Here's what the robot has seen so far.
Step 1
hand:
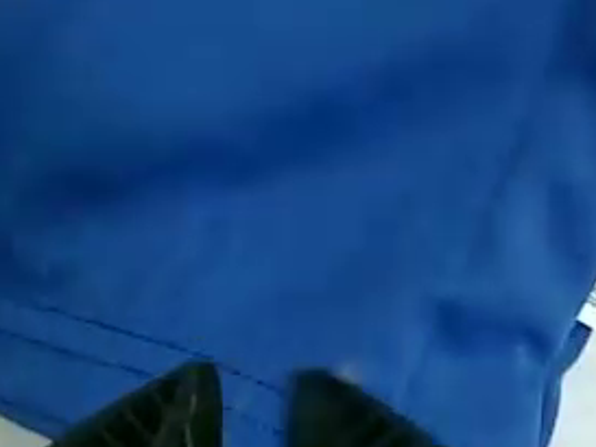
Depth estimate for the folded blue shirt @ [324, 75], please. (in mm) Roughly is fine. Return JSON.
{"estimate_mm": 209}
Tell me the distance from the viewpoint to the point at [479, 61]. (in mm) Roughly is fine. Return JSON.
{"estimate_mm": 206}
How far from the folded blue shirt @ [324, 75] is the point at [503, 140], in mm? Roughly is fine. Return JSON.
{"estimate_mm": 40}
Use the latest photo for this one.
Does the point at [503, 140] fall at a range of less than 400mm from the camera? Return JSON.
{"estimate": true}
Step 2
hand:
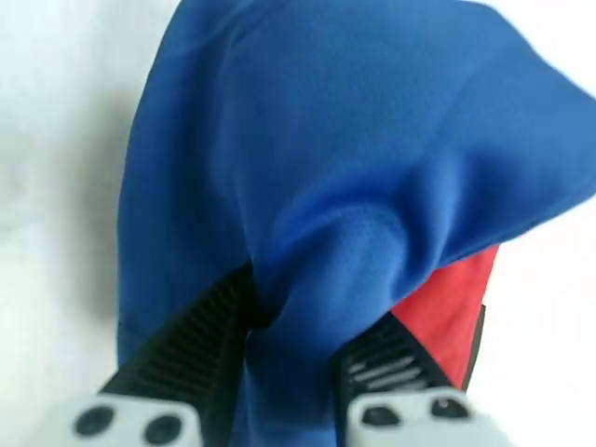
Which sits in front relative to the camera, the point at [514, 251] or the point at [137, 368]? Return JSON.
{"estimate": "point at [137, 368]"}
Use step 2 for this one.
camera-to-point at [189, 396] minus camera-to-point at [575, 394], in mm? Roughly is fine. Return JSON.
{"estimate_mm": -235}
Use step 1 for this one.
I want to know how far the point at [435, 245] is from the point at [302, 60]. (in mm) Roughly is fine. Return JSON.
{"estimate_mm": 48}
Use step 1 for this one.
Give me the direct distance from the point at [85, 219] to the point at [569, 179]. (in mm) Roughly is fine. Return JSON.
{"estimate_mm": 103}
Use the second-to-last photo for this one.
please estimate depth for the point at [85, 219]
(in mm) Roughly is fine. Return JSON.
{"estimate_mm": 216}
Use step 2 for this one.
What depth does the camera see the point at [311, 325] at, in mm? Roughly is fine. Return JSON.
{"estimate_mm": 95}
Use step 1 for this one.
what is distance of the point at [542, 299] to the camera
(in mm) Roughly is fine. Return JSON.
{"estimate_mm": 205}
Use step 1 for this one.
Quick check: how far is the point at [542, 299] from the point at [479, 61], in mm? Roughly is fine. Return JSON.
{"estimate_mm": 51}
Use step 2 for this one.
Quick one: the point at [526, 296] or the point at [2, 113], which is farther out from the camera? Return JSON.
{"estimate": "point at [526, 296]"}
